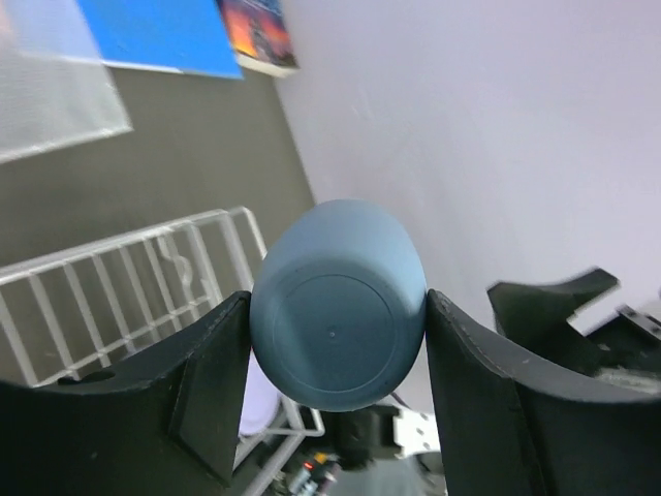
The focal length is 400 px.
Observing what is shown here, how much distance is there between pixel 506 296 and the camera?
286 millimetres

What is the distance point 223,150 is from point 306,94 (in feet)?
0.853

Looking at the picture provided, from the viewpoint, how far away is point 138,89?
1.559ft

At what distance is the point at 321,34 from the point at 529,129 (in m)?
0.396

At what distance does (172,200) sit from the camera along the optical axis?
1.607 feet

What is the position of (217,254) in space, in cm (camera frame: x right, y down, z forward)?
(-15.7, 0.8, 53.5)

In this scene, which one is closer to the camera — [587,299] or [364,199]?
[587,299]

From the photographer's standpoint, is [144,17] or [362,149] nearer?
[144,17]

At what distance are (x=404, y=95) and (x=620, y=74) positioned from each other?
311 mm

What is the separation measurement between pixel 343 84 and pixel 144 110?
375 mm

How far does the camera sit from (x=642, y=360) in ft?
0.915

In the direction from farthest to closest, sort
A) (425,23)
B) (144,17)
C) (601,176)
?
(425,23) → (601,176) → (144,17)

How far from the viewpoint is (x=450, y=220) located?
2.344ft

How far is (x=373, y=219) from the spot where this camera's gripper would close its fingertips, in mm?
33

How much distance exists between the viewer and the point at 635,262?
611mm

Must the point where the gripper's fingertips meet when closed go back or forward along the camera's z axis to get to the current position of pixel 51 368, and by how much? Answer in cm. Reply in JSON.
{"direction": "forward", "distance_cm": 19.6}

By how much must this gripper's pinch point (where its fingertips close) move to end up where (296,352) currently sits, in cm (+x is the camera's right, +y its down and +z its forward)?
(-1.3, 1.3, -2.6)

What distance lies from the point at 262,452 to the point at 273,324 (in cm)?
43.1

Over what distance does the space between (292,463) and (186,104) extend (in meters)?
0.514

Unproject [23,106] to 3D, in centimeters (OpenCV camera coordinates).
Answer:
(-27.8, -12.6, 35.4)

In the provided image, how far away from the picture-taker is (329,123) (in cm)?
76.1

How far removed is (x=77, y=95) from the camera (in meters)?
0.398

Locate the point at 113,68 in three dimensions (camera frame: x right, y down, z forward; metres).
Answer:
(-0.251, -0.203, 0.450)

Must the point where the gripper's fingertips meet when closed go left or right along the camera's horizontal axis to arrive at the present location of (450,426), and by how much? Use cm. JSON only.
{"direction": "right", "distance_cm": 3.0}

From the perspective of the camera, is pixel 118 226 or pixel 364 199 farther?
pixel 364 199

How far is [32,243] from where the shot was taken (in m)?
0.351

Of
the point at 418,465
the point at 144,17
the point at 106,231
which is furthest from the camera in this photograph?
the point at 418,465
